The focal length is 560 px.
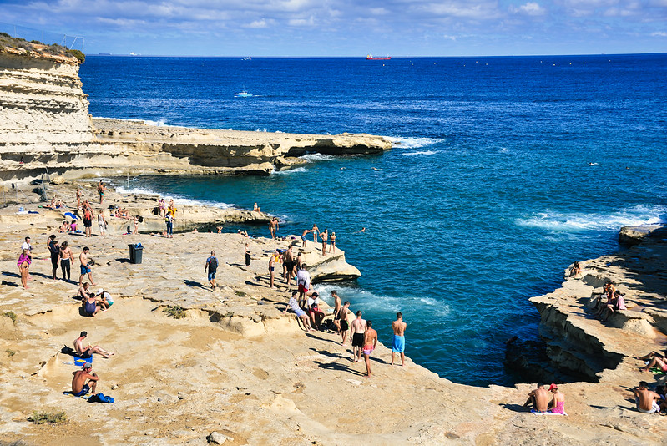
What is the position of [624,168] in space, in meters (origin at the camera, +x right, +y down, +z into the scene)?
(30.17, -5.66, 57.62)

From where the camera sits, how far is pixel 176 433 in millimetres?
12484

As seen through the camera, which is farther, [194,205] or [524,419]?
[194,205]

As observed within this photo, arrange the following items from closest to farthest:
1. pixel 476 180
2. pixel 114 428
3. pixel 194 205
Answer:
pixel 114 428 < pixel 194 205 < pixel 476 180

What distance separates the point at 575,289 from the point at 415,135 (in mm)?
53534

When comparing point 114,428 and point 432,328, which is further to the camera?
point 432,328

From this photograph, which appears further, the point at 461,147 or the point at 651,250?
the point at 461,147

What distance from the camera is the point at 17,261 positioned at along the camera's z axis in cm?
2136

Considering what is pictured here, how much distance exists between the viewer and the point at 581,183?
52.4 meters

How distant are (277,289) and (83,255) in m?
7.82

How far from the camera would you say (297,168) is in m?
59.9

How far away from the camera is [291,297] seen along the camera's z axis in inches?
835

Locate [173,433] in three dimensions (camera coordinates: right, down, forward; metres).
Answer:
(-3.61, 4.72, 12.52)

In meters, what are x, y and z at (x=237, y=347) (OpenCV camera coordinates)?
(-3.13, 4.07, 18.16)

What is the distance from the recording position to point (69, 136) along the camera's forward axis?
44531 millimetres

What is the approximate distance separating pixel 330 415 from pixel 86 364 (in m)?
6.43

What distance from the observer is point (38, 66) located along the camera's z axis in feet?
128

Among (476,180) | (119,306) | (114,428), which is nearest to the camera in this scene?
(114,428)

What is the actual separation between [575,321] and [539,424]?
1014 centimetres

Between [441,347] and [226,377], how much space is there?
12068mm

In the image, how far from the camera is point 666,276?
94.8 ft

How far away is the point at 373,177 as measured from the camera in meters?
56.1

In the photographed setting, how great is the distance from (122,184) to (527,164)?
134ft
